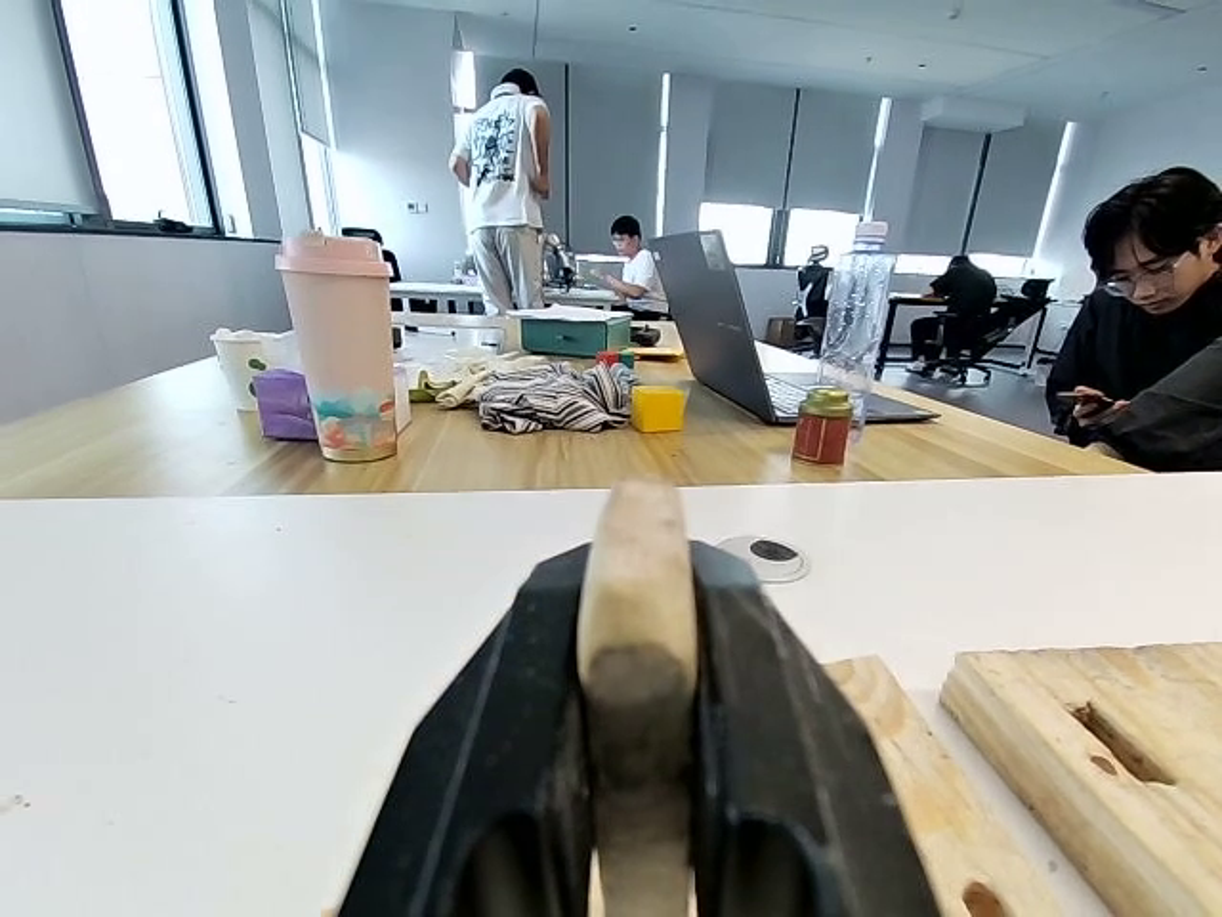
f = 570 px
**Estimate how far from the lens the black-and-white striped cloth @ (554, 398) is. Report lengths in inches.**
Approximately 21.8 in.

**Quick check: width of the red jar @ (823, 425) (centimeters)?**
Around 4.2 cm, I'd say.

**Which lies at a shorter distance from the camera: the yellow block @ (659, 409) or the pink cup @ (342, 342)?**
It's the pink cup.

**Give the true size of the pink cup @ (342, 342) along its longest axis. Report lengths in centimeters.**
Maybe 15.0 cm.

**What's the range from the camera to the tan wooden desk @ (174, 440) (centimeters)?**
The camera is 44.5 cm from the tan wooden desk @ (174, 440).

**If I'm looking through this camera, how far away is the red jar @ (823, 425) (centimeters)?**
Somewhere near 45.9 cm.

